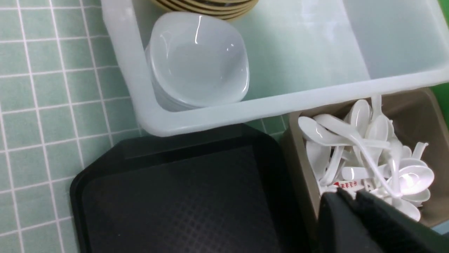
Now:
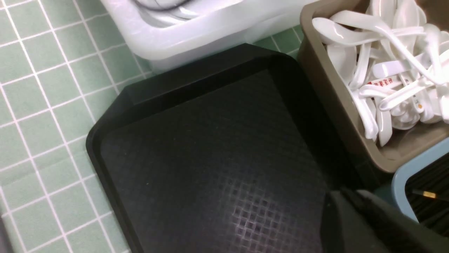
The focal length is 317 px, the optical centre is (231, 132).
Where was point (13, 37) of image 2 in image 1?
[25, 69]
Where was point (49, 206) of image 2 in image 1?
[19, 241]
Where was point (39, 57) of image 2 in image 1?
[45, 93]
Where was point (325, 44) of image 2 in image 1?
[305, 139]
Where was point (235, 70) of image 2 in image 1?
[224, 142]
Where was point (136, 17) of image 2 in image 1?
[152, 99]
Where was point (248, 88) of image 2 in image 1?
[231, 159]
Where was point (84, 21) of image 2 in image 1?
[95, 69]
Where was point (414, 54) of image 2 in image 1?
[378, 164]
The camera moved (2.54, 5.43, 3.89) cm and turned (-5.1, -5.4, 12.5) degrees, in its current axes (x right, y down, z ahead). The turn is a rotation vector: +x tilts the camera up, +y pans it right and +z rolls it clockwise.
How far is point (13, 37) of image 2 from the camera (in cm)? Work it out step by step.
In image 1: (25, 69)
Lens distortion: small
Without the rotation = (25, 69) rotated by (5.1, 5.4, -12.5) degrees = (51, 85)
Shift in y = 85 - 37 = 48 px
Pixels from centre = 85 - 132 = -47 px
Depth = (focal length * move down - pixels from centre * move ahead) / shift = (317 * 5.43 - (-47) * 3.89) / 48 = (1721.31 - (-182.83)) / 48 = 1904.14 / 48 = 39.7 cm
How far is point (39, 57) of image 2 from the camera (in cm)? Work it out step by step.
In image 1: (45, 93)
Lens distortion: small
Without the rotation = (45, 93) rotated by (5.1, 5.4, -12.5) degrees = (75, 103)
Shift in y = 103 - 57 = 46 px
Pixels from centre = 103 - 132 = -29 px
Depth = (focal length * move down - pixels from centre * move ahead) / shift = (317 * 5.43 - (-29) * 3.89) / 46 = (1721.31 - (-112.81)) / 46 = 1834.12 / 46 = 39.9 cm
